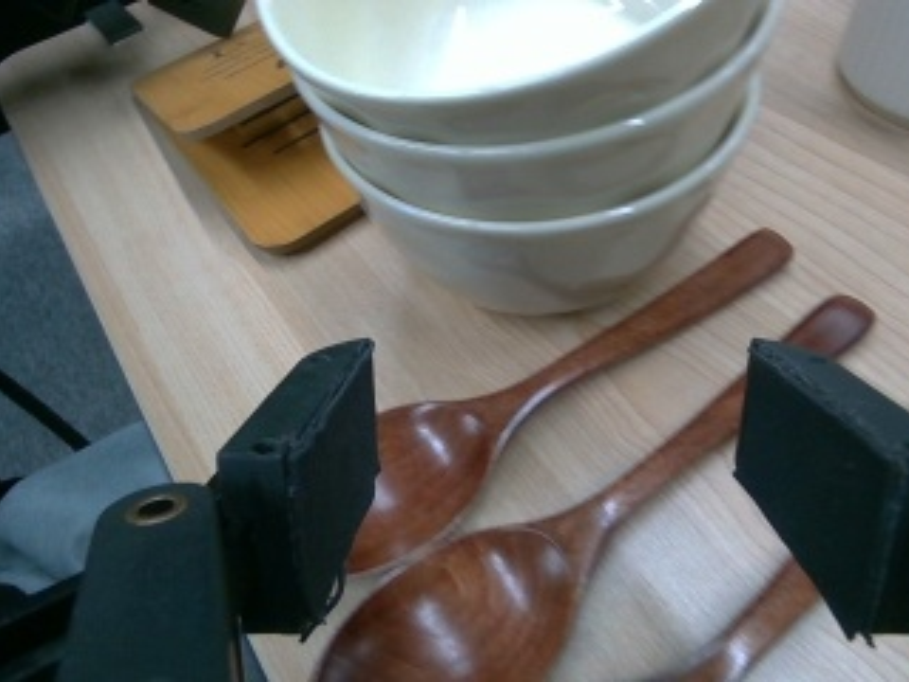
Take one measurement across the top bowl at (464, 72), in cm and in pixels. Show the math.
Real size ≈ 8.4 cm
Edges: (296, 72), (705, 72)
Size in pixels = 705 - 296 = 409 px
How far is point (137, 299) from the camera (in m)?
0.229
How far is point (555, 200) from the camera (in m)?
0.133
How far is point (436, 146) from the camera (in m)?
0.125
